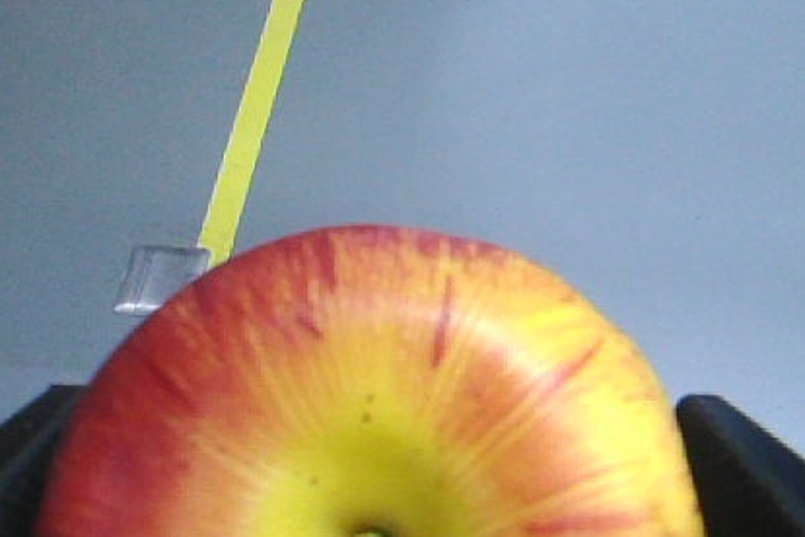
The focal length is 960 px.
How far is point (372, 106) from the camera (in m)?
1.48
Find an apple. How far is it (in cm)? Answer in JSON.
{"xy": [374, 479], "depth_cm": 9.7}
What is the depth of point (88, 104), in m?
1.57
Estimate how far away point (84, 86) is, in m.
1.60
